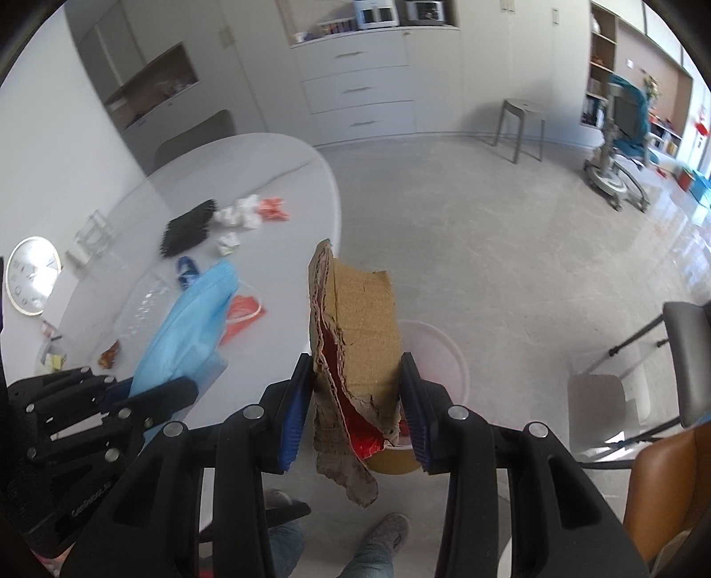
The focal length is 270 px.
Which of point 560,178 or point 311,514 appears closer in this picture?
point 311,514

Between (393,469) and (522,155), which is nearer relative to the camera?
(393,469)

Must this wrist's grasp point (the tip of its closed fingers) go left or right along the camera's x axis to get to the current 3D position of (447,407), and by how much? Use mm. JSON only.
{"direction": "right", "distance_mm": 30}

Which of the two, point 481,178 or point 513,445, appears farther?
point 481,178

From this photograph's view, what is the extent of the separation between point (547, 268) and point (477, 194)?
637 millimetres

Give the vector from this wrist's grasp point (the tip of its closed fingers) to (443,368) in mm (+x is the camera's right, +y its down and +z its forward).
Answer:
(187, 123, 416)

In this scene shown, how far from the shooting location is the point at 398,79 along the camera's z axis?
1.537 metres

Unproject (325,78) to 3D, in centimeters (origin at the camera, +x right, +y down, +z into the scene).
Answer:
(-21.4, -157.5, 155.6)

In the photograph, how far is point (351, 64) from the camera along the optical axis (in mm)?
1449

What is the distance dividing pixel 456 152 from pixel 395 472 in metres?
2.008

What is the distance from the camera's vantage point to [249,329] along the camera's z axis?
32.9 centimetres

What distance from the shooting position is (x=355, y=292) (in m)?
0.108

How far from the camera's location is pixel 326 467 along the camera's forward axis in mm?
96

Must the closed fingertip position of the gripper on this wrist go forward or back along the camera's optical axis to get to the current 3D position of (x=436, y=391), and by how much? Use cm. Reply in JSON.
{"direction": "back", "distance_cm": 3.8}

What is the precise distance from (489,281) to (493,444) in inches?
48.43

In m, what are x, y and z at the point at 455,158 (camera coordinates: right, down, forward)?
(0.724, -0.968, 1.709)

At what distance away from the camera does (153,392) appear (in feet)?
0.346

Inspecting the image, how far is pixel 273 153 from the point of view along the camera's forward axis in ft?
1.973

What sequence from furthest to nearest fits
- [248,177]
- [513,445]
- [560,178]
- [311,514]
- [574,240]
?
[560,178]
[574,240]
[311,514]
[248,177]
[513,445]

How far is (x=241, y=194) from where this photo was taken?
0.519 m

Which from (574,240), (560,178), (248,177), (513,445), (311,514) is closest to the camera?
(513,445)

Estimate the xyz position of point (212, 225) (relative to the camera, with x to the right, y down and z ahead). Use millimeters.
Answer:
(-282, -134, 480)

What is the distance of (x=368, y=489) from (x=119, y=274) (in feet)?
2.373

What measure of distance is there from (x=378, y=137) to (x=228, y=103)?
4.264ft

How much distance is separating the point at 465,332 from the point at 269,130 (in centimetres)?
210.4

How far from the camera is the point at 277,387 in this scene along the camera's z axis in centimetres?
9.4

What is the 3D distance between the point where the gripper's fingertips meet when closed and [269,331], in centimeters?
22.1
